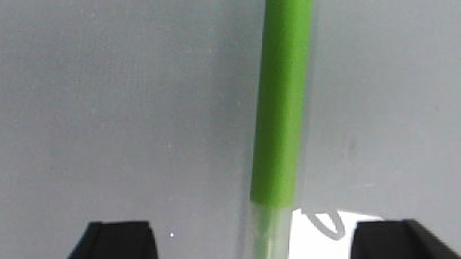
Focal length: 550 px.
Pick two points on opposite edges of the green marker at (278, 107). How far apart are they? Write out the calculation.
Actual size: about 1.6 cm
Opposite edges: (258, 106), (301, 110)
Size in the image = sqrt((301 - 258)^2 + (110 - 106)^2) = 43 px
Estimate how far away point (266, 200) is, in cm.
19.8
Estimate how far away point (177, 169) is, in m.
0.203
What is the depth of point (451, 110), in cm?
20.3
